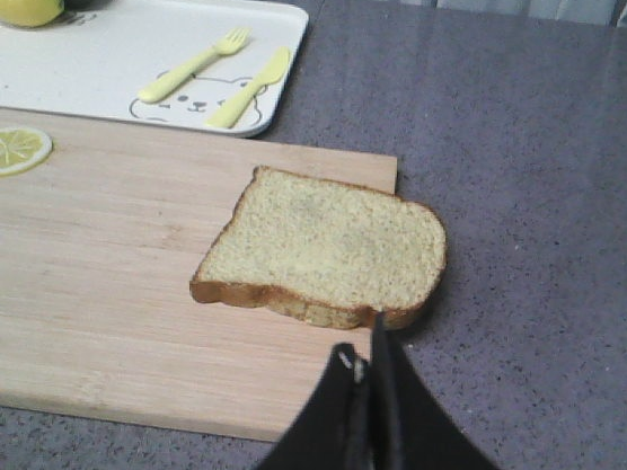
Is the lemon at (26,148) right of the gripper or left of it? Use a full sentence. To line up with the lemon at (26,148), the gripper must shift left.
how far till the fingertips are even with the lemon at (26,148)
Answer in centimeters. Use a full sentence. The approach-axis offset between the TCP and the lemon at (26,148) is 31.1 centimeters.
